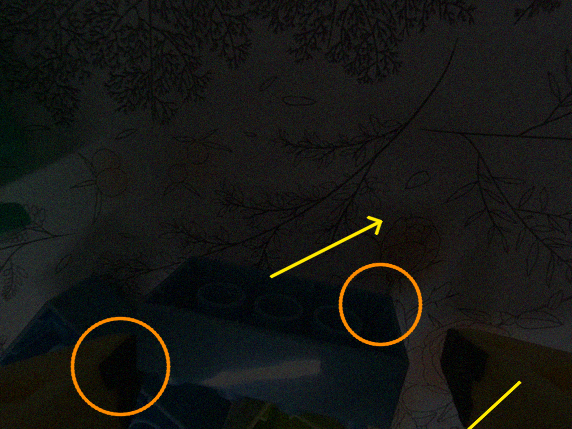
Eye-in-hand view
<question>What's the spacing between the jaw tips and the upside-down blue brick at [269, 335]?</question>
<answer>0.7 in</answer>
